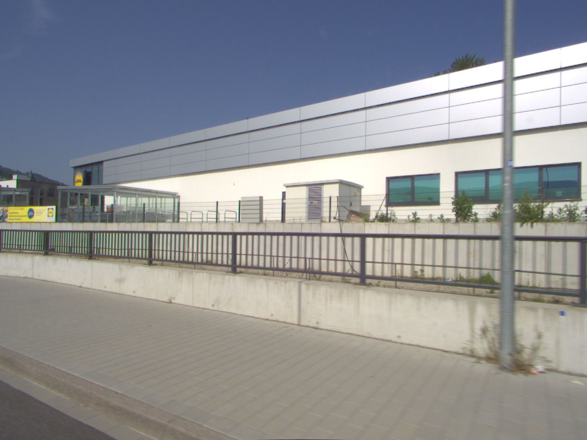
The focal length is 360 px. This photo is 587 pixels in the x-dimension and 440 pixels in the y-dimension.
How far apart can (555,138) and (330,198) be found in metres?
9.42

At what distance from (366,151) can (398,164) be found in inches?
77.1

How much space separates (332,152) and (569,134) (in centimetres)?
1069

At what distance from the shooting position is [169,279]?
279 inches

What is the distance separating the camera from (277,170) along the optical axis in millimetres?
22877

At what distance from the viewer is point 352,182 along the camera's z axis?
19689 millimetres

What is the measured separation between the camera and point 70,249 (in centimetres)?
973

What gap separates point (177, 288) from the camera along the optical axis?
22.7ft

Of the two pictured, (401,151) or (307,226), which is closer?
(307,226)

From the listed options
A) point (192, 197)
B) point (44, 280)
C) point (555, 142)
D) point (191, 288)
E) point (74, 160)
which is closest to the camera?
point (191, 288)

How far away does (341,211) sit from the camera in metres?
16.4

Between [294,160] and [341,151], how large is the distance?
3.35 m

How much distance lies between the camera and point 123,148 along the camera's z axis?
33070mm

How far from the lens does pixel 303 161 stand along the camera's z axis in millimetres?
21673

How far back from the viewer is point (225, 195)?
1005 inches

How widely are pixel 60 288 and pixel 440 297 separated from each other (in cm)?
952

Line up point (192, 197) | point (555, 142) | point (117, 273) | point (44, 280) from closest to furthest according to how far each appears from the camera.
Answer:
point (117, 273) < point (44, 280) < point (555, 142) < point (192, 197)

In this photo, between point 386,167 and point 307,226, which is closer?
point 307,226

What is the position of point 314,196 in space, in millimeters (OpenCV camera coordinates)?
(1008, -1055, 17027)

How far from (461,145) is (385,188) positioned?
4059 millimetres

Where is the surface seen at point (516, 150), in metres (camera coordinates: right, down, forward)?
(2.29, -0.69, 3.65)

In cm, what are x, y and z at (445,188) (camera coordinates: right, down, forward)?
(715, -141, 1679)

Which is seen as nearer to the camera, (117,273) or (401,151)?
(117,273)
